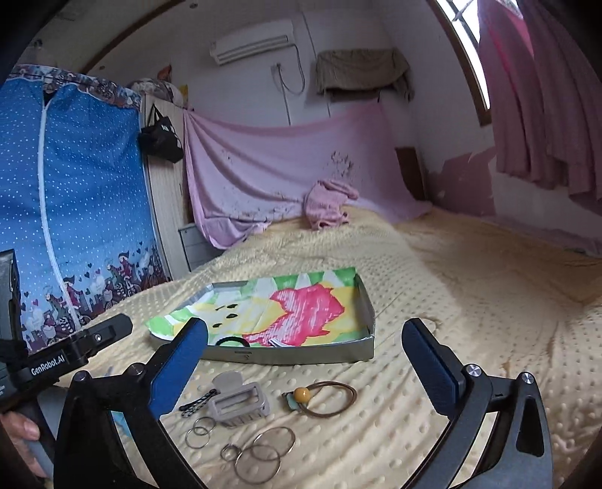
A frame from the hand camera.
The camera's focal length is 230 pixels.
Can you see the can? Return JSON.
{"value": false}

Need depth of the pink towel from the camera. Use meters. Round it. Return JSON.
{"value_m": 1.34}

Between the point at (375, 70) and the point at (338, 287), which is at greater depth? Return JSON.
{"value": "point at (375, 70)"}

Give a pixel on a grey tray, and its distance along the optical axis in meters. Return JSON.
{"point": [301, 355], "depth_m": 0.26}

